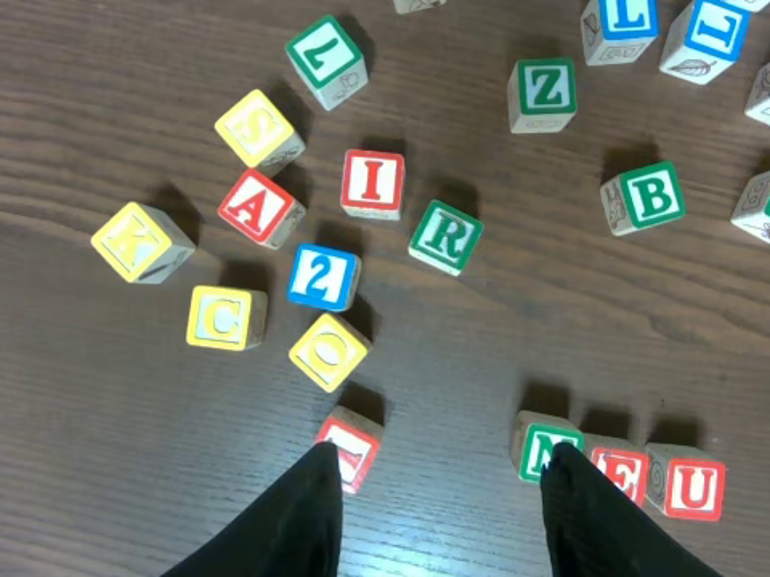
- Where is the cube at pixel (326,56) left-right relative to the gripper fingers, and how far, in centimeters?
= left: 6
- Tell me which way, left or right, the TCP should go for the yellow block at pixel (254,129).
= left
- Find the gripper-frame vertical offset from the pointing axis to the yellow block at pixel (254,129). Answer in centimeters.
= up: 3
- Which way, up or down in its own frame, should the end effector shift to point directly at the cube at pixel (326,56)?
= up
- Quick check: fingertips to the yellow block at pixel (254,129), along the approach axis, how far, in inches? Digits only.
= 8
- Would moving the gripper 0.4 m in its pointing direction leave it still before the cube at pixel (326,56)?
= No.
